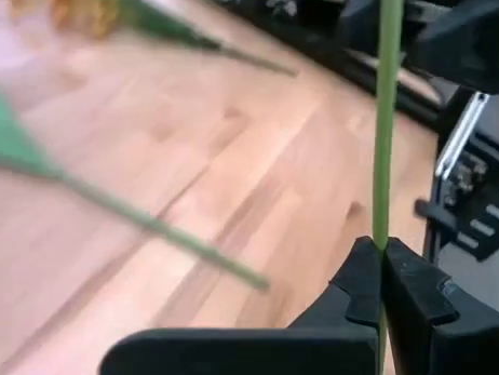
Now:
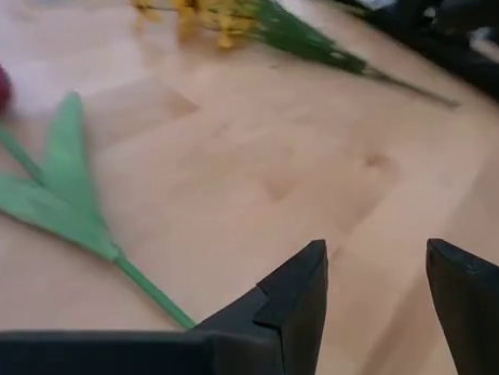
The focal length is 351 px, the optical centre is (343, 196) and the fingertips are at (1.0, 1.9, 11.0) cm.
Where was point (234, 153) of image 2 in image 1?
[124, 113]
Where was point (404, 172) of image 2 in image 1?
[252, 121]
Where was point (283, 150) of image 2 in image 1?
[161, 109]
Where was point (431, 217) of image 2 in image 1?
[272, 148]
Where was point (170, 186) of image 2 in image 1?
[80, 135]
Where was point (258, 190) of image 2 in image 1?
[145, 137]
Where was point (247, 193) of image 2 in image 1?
[138, 138]
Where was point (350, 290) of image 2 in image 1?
[215, 188]
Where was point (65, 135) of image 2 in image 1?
out of view
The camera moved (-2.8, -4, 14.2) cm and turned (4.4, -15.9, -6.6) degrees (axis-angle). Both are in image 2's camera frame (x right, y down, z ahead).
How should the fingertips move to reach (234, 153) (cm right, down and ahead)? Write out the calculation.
Match in image 1: (124, 113)
Lens distortion: small, but there's too little parallax to triangulate reliably
Depth by eye ≈ 22.6 cm
Right of the camera = (x - centre x) · depth / focal length = (234 - 343) · 22.6 / 351 = -7.0 cm
Down from the camera = (y - centre y) · depth / focal length = (153 - 196) · 22.6 / 351 = -2.8 cm
Offset = (right, down, depth) - fingertips = (-7.0, -2.8, 22.6) - (1.0, 1.9, 11.0) = (-8.0, -4.7, 11.6) cm
Would the fingertips close on that exact spot? no
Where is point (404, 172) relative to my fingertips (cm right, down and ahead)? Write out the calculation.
Match in image 1: (252, 121)
Lens distortion: small
Without the rotation = (252, 121) rotated by (-4.4, 15.9, 6.6) degrees = (359, 147)
Parallax in x = 359 - 404 = -45 px
Pixels from centre = 359 - 343 = 16 px
Depth = (focal length · move right - pixels from centre · move ahead) / parallax = (351 · (-2.8) - 16 · 14.2) / (-45) = (-982.8 - 227.2) / (-45) = -1210 / (-45) = 26.9 cm
Right of the camera = (x - centre x) · depth / focal length = (404 - 343) · 26.9 / 351 = 4.7 cm
Down from the camera = (y - centre y) · depth / focal length = (172 - 196) · 26.9 / 351 = -1.8 cm
Offset = (right, down, depth) - fingertips = (4.7, -1.8, 26.9) - (1.0, 1.9, 11.0) = (3.7, -3.7, 15.9) cm
Would the fingertips close on that exact spot? no
